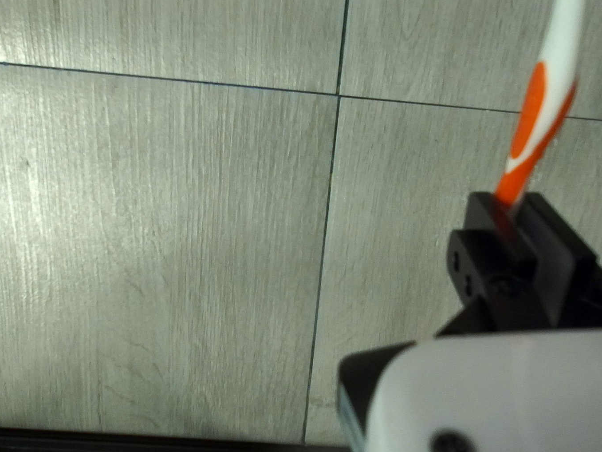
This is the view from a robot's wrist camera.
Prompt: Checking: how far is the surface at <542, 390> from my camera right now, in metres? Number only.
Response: 0.073

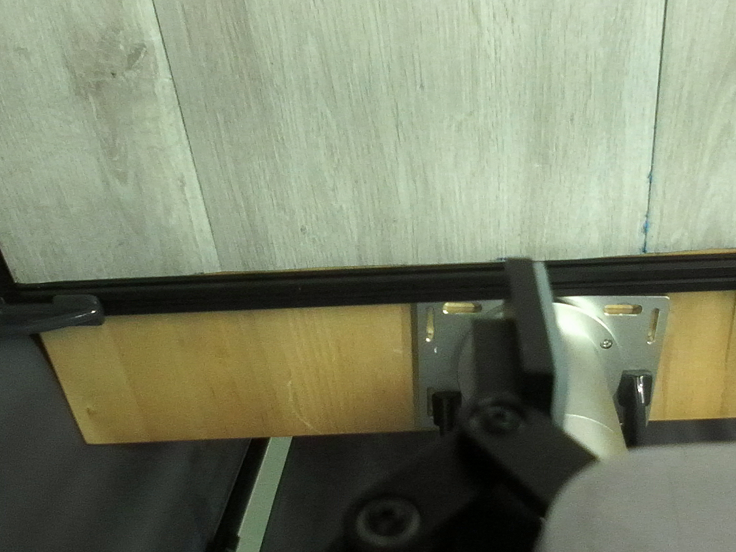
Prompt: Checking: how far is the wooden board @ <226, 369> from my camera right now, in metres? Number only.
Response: 0.581

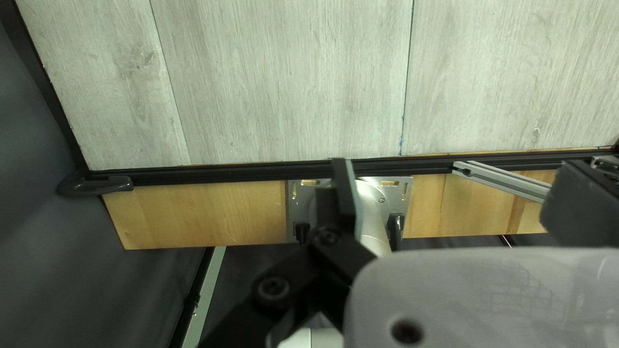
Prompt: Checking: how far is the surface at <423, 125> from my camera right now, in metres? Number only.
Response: 0.482

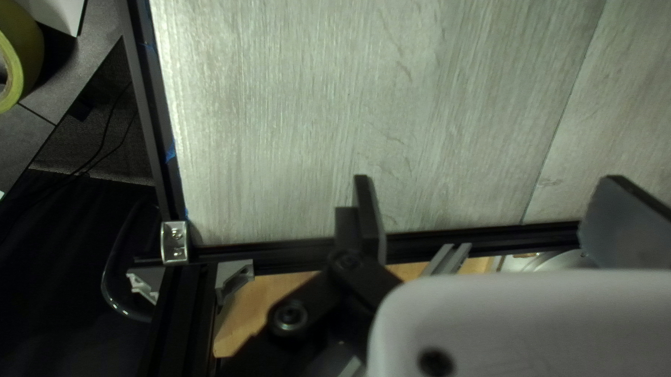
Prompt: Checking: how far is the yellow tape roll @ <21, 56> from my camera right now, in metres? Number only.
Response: 0.307

